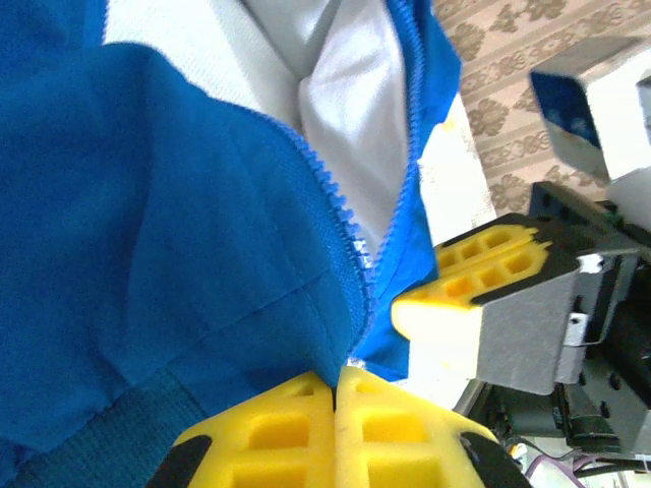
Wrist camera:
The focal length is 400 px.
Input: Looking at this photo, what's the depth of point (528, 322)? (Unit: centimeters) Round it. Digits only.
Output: 14
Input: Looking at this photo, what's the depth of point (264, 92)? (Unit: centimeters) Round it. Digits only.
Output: 25
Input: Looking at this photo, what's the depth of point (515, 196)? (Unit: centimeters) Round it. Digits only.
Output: 70
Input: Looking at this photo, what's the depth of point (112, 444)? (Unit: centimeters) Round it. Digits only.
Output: 10
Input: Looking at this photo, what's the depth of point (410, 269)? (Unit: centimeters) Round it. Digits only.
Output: 15
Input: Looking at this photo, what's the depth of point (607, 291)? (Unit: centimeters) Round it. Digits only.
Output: 14
